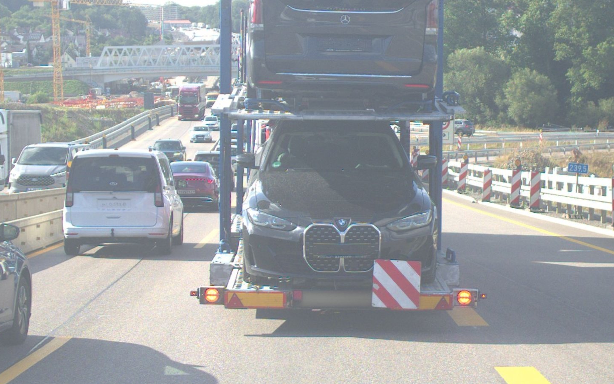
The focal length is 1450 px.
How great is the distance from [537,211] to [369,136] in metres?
27.3

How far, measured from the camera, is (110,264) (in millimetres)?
22617

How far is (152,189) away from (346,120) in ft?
35.4

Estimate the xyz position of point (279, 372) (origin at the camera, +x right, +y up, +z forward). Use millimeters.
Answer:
(-207, -1343, 10877)

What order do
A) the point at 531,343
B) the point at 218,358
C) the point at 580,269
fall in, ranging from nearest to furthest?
the point at 218,358 → the point at 531,343 → the point at 580,269

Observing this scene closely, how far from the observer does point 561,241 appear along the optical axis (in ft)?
94.5

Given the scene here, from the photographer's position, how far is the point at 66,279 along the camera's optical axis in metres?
19.8

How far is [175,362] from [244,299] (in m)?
1.54

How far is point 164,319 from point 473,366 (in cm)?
427

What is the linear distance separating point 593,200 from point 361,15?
79.9 feet

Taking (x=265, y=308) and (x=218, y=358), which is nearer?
(x=218, y=358)

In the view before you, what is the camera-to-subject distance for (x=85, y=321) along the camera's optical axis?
1457 centimetres

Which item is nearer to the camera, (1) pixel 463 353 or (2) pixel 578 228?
(1) pixel 463 353

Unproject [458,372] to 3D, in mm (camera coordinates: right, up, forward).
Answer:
(1146, -1361, 11009)

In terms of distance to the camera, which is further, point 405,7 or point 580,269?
point 580,269

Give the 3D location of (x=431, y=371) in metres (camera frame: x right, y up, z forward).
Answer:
(0.94, -1.35, 11.00)

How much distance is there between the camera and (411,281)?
12.9 meters

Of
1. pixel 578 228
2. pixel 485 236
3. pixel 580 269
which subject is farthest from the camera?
pixel 578 228

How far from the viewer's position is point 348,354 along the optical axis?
1232 cm

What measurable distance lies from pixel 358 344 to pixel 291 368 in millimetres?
1571

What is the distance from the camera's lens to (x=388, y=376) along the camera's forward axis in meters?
10.7

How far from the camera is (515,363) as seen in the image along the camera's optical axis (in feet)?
37.5

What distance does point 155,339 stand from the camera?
13.1 metres
